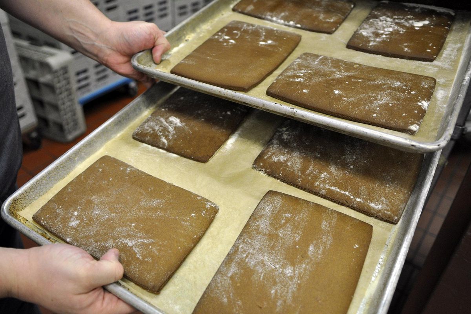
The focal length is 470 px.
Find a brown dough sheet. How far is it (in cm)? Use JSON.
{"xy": [129, 219], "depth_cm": 59.1}
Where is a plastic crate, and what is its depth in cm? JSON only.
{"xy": [52, 90], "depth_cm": 124.8}
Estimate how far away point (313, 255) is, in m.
0.549
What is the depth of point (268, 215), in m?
0.589
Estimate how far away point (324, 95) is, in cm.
61.7
